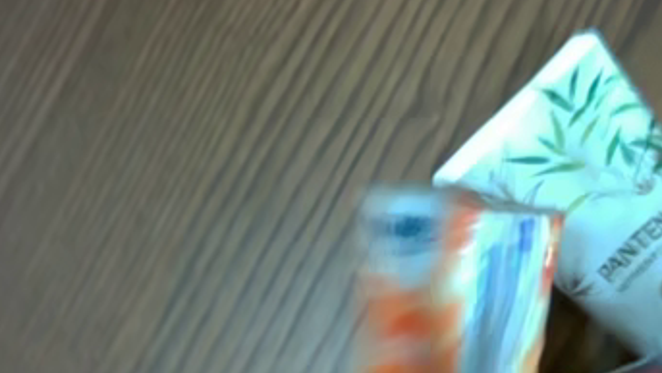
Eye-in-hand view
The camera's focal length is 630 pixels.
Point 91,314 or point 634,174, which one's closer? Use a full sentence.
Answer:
Of point 634,174 and point 91,314, the one in front from the camera's view is point 634,174.
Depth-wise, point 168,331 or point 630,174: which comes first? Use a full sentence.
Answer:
Of point 168,331 and point 630,174, nearest the camera position is point 630,174.
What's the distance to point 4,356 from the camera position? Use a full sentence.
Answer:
Point 4,356 lies at roughly 10.8 in from the camera.
